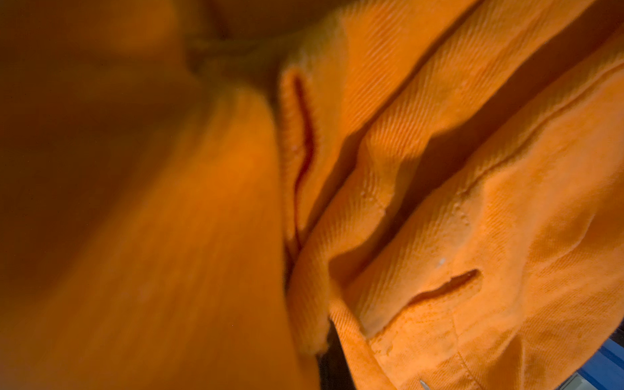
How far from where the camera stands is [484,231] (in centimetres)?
9.7

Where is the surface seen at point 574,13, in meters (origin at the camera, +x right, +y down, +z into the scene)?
(0.089, -0.058, 0.077)

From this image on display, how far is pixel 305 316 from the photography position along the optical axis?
7.4 centimetres

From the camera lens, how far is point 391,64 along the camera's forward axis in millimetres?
69

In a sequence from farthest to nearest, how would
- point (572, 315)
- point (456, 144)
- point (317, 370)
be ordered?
point (572, 315) → point (456, 144) → point (317, 370)

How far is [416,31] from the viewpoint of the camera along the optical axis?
6.7cm

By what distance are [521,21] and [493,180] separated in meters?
0.05

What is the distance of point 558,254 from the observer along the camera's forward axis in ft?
0.39

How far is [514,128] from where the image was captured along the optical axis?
0.270ft

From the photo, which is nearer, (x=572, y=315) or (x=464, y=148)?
(x=464, y=148)

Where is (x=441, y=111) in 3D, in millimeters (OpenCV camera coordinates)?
(44, -27, 77)

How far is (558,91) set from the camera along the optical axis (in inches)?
3.18

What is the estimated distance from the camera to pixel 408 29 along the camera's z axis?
6.6 centimetres

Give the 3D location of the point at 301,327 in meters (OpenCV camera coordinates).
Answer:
(-0.004, 0.041, 0.073)

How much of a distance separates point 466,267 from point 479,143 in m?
0.05

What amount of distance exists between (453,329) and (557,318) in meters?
0.07

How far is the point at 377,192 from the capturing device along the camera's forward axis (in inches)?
3.12

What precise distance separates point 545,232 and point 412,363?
0.308 ft

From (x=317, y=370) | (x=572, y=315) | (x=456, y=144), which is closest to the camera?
(x=317, y=370)

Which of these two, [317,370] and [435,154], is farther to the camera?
[435,154]

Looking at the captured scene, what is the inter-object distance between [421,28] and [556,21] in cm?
5.1

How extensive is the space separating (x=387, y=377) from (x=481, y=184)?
9.7 cm

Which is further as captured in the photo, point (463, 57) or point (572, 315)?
point (572, 315)
